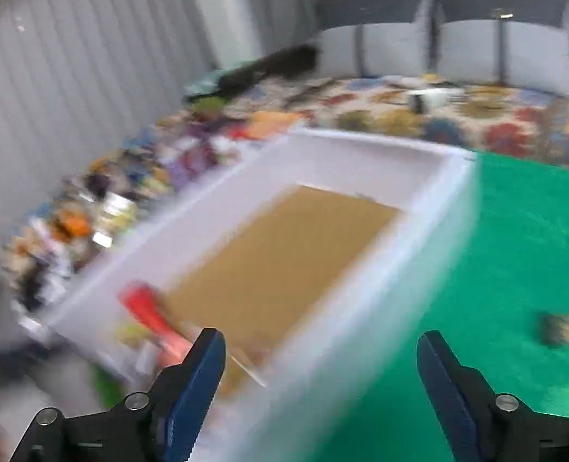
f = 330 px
1. Distance, the surface at (255, 33) to the surface at (464, 7) (cm)?
about 110.5 cm
2. Give me the depth of the surface at (402, 47). [cm]
about 116.1 cm
3. What distance separates the surface at (131, 358) from the camera (cm)?
about 35.3 cm
4. is the camera less than 60 cm away from the surface at (464, 7)
no
5. depth of the surface at (249, 203)
[cm]
about 52.3 cm
